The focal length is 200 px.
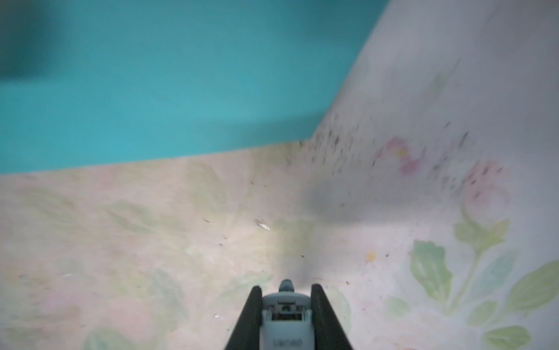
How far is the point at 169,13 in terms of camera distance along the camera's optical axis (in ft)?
0.39

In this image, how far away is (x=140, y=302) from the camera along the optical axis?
0.15 m

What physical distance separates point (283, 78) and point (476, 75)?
0.410 ft

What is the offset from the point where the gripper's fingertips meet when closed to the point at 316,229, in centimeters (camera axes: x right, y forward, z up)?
(2.4, 4.7, 1.9)

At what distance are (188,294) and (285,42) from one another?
0.18m

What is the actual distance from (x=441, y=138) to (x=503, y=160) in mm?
47

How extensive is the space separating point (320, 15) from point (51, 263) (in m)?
0.25

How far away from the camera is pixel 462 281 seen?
5.83 inches

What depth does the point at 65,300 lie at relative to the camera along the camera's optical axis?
5.98 inches

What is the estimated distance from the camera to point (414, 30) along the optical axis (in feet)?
0.40

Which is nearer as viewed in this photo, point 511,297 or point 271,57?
point 271,57

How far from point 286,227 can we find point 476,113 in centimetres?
14.6

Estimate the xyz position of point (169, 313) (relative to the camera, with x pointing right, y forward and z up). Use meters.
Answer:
(-0.088, 0.153, -0.096)

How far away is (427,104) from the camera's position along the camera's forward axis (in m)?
0.13

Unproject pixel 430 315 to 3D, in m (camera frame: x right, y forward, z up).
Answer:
(0.115, 0.152, -0.097)

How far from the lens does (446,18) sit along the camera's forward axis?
0.399ft

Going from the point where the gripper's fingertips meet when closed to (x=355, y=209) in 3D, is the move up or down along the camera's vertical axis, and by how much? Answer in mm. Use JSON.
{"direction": "up", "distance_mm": 32}

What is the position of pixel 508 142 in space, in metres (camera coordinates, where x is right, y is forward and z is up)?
(0.154, 0.133, 0.025)

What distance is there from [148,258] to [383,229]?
6.84 inches

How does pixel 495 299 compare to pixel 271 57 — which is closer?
pixel 271 57

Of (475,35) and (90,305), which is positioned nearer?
(475,35)

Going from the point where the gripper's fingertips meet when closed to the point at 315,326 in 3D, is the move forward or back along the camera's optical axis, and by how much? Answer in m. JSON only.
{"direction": "back", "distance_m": 0.018}

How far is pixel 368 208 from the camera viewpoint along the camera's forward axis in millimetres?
140

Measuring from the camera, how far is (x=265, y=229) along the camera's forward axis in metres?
0.14

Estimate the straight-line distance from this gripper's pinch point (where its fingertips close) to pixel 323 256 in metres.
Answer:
0.06
